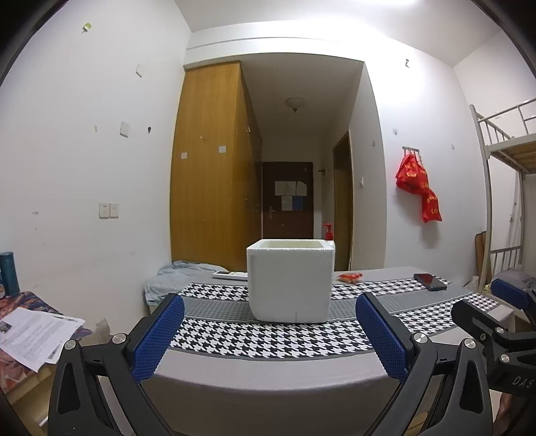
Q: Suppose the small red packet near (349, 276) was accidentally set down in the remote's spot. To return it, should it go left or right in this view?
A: right
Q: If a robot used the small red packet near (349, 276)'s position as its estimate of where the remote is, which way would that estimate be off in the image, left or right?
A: right
